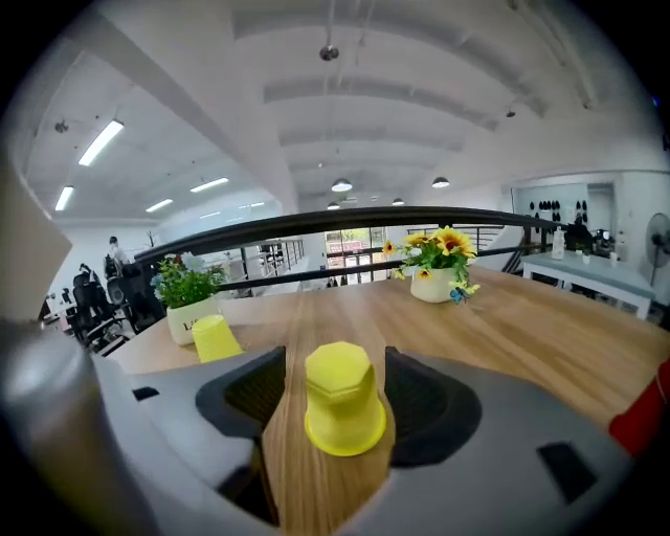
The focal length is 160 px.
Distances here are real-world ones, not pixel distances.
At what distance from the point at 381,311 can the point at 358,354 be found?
0.736 ft

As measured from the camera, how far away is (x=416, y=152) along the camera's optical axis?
389.3cm

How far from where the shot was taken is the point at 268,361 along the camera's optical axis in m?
0.07

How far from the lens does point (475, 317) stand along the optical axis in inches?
8.99

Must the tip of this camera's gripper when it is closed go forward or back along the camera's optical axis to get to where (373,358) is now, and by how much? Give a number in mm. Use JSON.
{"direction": "forward", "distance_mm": 88}

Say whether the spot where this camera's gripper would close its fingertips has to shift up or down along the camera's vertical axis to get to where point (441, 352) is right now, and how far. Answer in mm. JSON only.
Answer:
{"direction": "down", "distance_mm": 54}

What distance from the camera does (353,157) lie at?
13.839 ft

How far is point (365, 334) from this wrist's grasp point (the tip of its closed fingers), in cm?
16.3

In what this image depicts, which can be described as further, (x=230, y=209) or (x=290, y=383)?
(x=230, y=209)

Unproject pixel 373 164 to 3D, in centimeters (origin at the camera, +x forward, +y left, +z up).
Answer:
(460.7, -132.9, 361.3)

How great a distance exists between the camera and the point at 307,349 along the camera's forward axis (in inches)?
9.02

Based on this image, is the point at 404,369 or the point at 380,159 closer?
the point at 404,369

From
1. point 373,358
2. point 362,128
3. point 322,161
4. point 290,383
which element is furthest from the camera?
point 322,161

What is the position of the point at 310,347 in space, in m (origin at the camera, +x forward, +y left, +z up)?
(0.234, 0.036, -0.116)

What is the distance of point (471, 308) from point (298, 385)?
343 mm

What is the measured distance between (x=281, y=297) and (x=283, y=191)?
4.54 m

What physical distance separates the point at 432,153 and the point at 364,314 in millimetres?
6083

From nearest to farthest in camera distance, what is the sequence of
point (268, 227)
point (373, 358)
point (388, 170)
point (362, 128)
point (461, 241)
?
point (373, 358) → point (461, 241) → point (268, 227) → point (362, 128) → point (388, 170)

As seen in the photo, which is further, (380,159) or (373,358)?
(380,159)

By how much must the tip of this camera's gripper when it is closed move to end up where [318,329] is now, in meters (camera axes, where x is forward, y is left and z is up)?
(0.175, 0.020, -0.050)

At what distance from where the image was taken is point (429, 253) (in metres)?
0.30

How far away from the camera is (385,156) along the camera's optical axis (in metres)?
4.18

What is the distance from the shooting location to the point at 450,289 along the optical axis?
266 mm

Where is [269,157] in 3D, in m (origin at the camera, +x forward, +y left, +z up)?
(2.674, 1.293, 2.347)

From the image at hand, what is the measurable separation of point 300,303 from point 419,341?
0.29 meters

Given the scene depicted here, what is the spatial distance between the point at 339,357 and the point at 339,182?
4111 mm

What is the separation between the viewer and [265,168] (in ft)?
8.32
